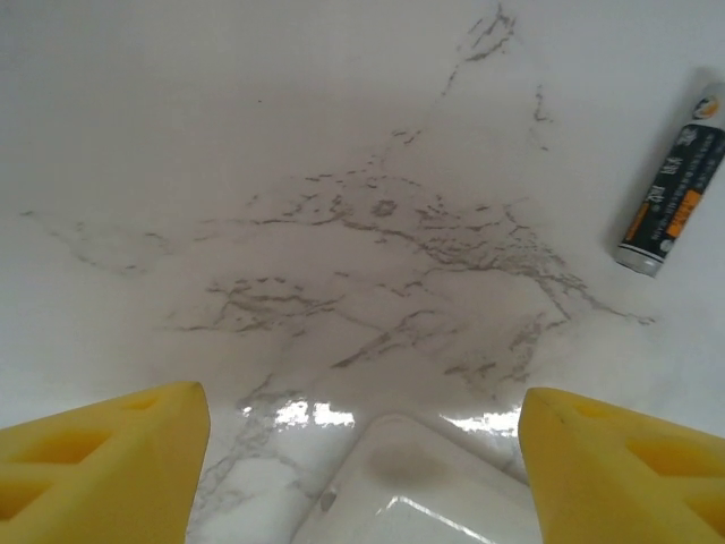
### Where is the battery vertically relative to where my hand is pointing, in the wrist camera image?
up 4.5 centimeters

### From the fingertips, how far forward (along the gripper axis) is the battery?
around 2.6 centimeters

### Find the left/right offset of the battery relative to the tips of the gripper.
right 6.9 centimeters

